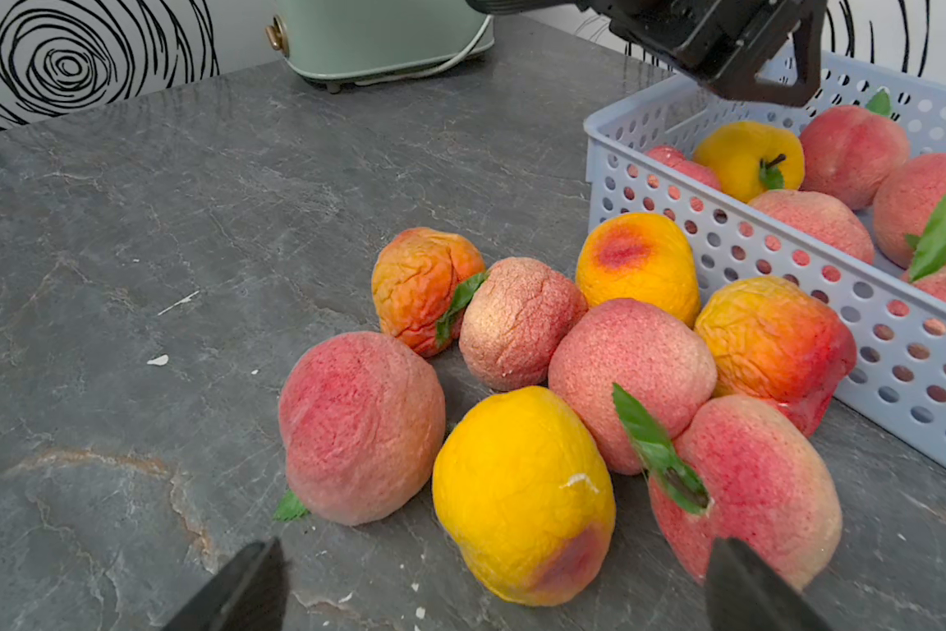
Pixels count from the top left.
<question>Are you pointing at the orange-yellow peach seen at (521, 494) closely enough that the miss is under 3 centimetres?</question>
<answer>no</answer>
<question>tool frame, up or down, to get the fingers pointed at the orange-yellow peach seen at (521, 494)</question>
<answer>down</answer>
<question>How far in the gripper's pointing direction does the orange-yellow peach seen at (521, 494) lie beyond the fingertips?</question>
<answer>7.0 centimetres</answer>
